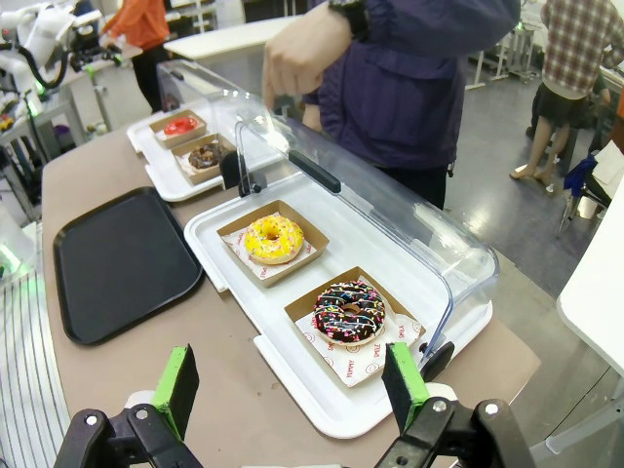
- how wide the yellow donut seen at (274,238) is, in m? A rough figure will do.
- 0.09 m
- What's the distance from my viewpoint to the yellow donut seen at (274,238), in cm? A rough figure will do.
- 58 cm
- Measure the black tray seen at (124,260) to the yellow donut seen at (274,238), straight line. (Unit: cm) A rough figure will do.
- 28 cm
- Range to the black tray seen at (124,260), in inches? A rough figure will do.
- 23 in
